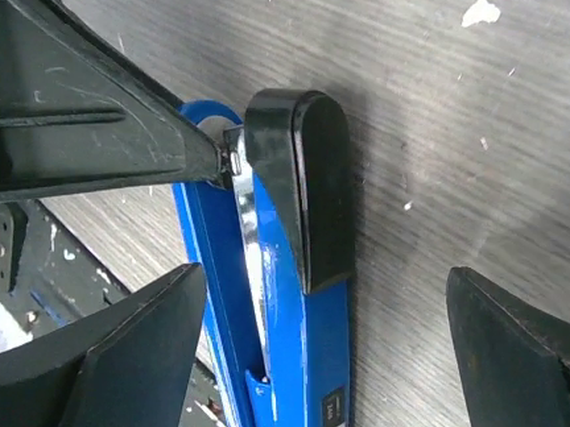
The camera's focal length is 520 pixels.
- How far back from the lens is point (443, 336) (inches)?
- It's 6.7 in away.
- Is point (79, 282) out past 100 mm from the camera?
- yes
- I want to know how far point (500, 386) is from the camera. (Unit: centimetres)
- Its depth is about 10.1 cm.
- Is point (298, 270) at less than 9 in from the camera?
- yes
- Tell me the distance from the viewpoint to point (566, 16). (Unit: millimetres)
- Looks like 130 mm.
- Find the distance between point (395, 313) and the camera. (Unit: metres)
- Estimated at 0.181 m.
